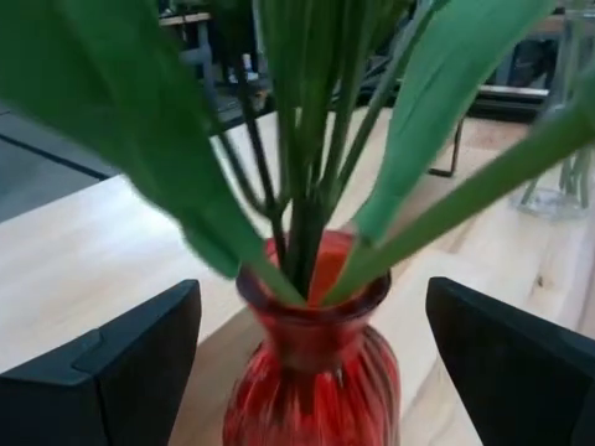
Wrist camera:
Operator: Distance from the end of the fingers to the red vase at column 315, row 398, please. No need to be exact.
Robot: Approximately 1 in.
